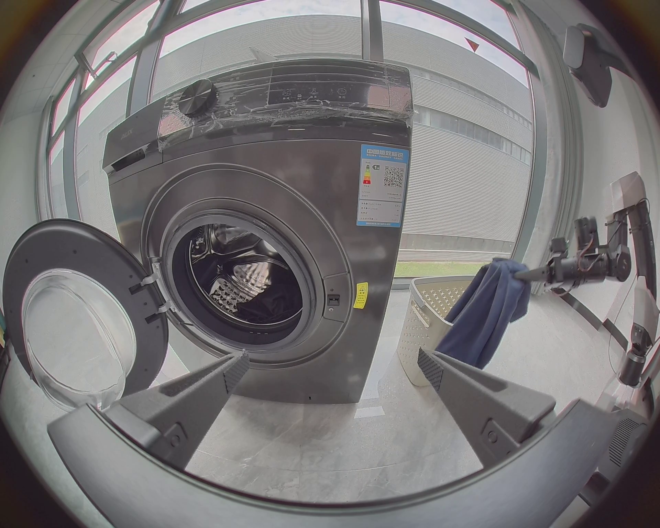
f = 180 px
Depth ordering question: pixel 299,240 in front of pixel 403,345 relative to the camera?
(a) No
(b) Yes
(b)

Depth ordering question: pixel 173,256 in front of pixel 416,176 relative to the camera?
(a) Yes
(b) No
(a)

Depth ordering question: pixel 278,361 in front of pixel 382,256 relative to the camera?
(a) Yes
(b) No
(b)

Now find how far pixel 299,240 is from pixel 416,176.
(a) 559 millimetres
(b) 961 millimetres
(b)

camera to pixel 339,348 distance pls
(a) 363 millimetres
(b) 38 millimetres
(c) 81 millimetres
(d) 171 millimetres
(a)

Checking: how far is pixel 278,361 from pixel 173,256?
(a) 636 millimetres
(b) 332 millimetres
(b)

